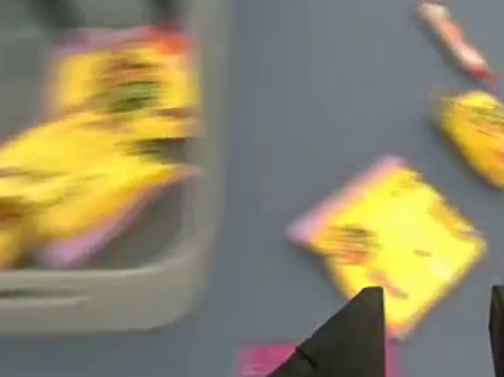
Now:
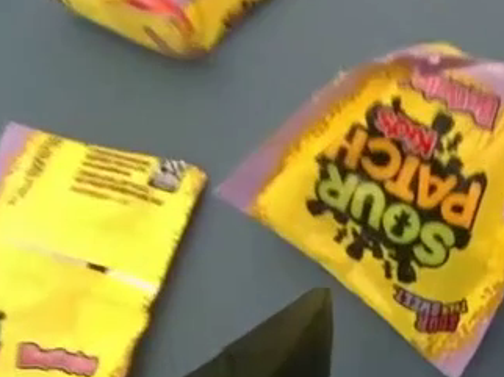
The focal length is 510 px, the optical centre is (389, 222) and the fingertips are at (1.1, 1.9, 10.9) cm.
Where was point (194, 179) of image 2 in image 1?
[481, 243]
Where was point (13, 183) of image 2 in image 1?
[389, 185]
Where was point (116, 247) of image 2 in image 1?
[437, 250]
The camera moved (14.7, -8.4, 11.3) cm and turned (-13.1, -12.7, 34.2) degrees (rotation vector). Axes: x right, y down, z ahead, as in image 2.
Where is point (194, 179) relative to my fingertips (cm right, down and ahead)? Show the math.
Same point in image 1: (481, 243)
Lens distortion: small
With the camera's turn undone = (481, 243) rotated by (13.1, 12.7, -34.2) degrees = (562, 33)
Shift in x = 562 − 194 = 368 px
Pixels from centre = 562 − 389 = 173 px
Depth = (focal length × move right − pixels from centre × move ahead) / shift = (510 × 14.7 − 173 × 11.3) / 368 = (7497 − 1954.9) / 368 = 5542.1 / 368 = 15.1 cm
Right of the camera = (x − centre x) × depth / focal length = (194 − 389) × 15.1 / 510 = -5.8 cm
Down from the camera = (y − centre y) × depth / focal length = (179 − 222) × 15.1 / 510 = -1.3 cm
From the fingertips = (right, down, depth) − fingertips = (-5.8, -1.3, 15.1) − (1.1, 1.9, 10.9) = (-6.9, -3.2, 4.2) cm
Between the fingers? no
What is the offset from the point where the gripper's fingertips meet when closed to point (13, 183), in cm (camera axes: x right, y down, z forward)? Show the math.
Same point in image 1: (389, 185)
Lens distortion: small
With the camera's turn undone = (389, 185) rotated by (13.1, 12.7, -34.2) degrees = (442, 41)
Shift in x = 442 − 13 = 429 px
Pixels from centre = 442 − 389 = 53 px
Depth = (focal length × move right − pixels from centre × move ahead) / shift = (510 × 14.7 − 53 × 11.3) / 429 = (7497 − 598.9) / 429 = 6898.1 / 429 = 16.1 cm
Right of the camera = (x − centre x) × depth / focal length = (13 − 389) × 16.1 / 510 = -11.9 cm
Down from the camera = (y − centre y) × depth / focal length = (183 − 222) × 16.1 / 510 = -1.2 cm
From the fingertips = (right, down, depth) − fingertips = (-11.9, -1.2, 16.1) − (1.1, 1.9, 10.9) = (-13.0, -3.1, 5.2) cm
Between the fingers? no
